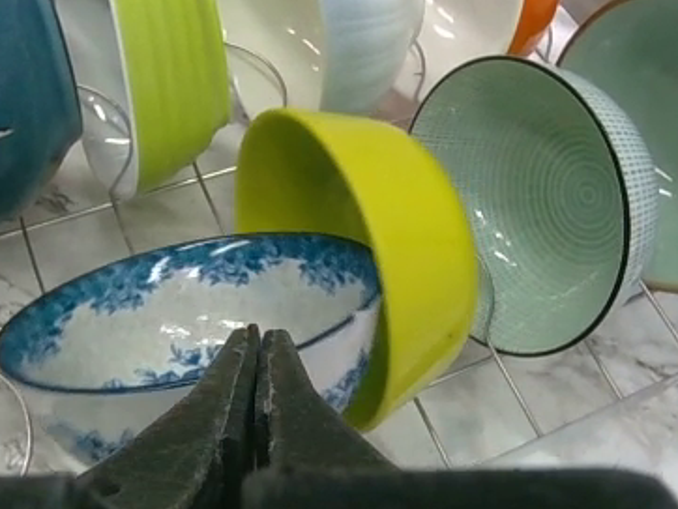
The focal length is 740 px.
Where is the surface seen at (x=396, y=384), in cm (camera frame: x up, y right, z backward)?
(-3.8, 1.6, -21.4)

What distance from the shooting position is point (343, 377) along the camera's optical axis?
18.9 centimetres

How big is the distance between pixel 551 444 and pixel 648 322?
8.6 cm

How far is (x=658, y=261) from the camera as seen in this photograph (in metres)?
0.308

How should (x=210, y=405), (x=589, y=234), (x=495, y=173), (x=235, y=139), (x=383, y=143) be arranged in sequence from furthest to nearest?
(x=235, y=139) > (x=495, y=173) > (x=589, y=234) > (x=383, y=143) > (x=210, y=405)

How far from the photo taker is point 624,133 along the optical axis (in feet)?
0.772

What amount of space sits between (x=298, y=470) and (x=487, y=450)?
258 millimetres

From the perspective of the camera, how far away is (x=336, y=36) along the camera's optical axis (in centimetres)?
26.4

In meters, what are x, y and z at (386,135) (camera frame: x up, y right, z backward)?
(0.037, 0.015, -0.231)

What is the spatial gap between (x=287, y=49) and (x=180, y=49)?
8.8cm

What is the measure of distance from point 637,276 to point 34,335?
0.190 meters

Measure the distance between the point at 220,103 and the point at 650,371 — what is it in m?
0.234

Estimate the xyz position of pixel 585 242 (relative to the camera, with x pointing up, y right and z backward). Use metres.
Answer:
(0.004, 0.090, -0.276)

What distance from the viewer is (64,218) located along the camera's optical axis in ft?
1.146

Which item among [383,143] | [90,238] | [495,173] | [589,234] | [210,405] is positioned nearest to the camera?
[210,405]

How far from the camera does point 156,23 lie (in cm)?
25.7

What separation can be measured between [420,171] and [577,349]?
6.72 inches

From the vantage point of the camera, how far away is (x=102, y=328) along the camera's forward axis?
0.680ft

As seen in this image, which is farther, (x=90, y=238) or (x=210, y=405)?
(x=90, y=238)

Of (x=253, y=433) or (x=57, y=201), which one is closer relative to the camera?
(x=253, y=433)

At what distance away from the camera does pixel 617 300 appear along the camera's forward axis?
0.802 ft

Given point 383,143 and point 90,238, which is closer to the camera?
point 383,143

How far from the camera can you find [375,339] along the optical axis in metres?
0.207
